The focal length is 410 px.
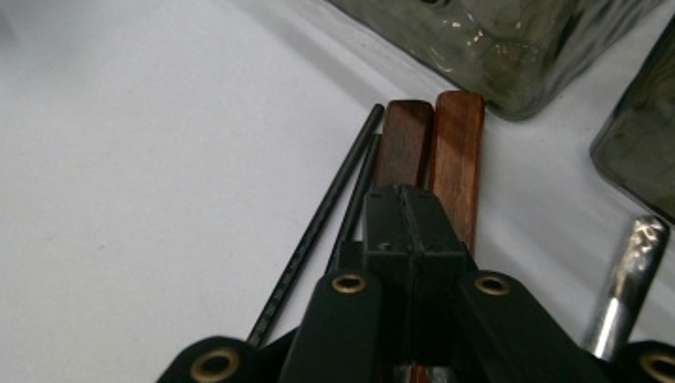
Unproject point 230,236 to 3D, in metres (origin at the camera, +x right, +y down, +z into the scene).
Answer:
(-0.035, 0.015, 0.139)

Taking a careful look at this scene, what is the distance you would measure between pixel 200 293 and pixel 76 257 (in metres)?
0.05

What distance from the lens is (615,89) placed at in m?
0.14

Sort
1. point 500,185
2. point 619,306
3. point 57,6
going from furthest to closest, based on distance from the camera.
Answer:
1. point 57,6
2. point 500,185
3. point 619,306

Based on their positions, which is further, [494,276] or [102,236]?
[102,236]

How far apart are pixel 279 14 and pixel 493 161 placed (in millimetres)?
120

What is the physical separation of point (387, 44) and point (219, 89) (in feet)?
0.24

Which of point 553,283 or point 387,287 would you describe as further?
point 553,283

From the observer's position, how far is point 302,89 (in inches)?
6.44

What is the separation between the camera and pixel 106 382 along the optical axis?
12.4 centimetres

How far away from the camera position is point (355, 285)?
0.07m

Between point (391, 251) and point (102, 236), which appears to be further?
point (102, 236)

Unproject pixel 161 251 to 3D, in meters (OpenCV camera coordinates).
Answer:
(-0.059, 0.020, 0.141)

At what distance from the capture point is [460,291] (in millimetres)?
66

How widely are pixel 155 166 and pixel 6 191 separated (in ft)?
0.21

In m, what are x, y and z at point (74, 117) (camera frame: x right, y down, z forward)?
(-0.114, -0.032, 0.182)

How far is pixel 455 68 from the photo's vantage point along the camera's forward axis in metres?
0.14

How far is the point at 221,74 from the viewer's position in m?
0.18

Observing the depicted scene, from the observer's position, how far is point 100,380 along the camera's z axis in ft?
0.41

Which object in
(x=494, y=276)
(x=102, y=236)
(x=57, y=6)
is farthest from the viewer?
(x=57, y=6)

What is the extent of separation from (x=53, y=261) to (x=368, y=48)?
0.464ft

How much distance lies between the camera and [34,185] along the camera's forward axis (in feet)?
0.55

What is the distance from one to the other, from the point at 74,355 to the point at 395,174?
113 millimetres
